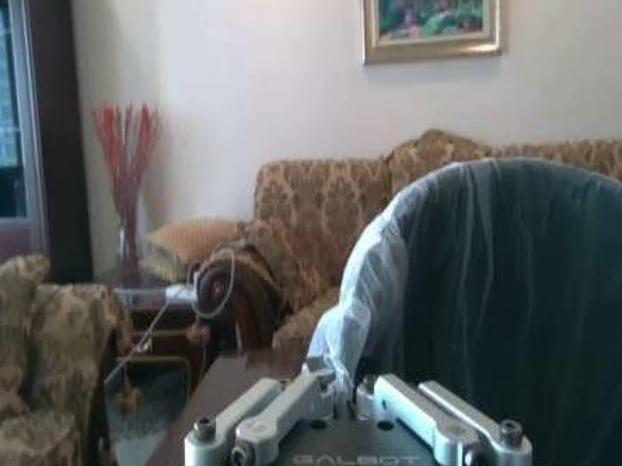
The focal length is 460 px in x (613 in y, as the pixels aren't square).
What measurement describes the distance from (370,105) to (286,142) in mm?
536

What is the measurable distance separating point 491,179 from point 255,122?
2624 mm

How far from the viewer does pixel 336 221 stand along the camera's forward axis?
245.6 centimetres

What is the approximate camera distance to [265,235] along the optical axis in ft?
6.872

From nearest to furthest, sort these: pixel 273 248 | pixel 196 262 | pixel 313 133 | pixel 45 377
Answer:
pixel 45 377 < pixel 273 248 < pixel 196 262 < pixel 313 133

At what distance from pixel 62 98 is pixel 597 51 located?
3.149 meters

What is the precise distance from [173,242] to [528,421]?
7.455 ft

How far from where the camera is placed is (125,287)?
7.897 feet

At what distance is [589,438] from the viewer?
0.261 meters

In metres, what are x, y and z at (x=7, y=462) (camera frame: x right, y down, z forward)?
(-0.737, 0.418, 1.119)

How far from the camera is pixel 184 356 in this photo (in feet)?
6.773

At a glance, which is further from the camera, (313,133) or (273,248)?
(313,133)

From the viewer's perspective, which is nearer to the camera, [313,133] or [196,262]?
[196,262]

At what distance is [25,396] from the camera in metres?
1.394

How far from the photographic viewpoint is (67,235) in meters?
2.758

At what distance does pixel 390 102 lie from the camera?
2.706 meters

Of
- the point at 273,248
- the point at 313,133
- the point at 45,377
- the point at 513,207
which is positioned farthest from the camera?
the point at 313,133

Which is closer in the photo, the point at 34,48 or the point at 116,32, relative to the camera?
the point at 34,48

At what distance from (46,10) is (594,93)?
3.179 m

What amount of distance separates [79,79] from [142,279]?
115.1 cm

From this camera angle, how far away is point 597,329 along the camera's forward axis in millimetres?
256

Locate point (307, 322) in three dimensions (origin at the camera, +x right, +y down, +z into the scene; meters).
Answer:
(-0.015, 0.280, 1.925)

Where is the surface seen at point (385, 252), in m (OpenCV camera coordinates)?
(0.037, 0.007, 0.224)
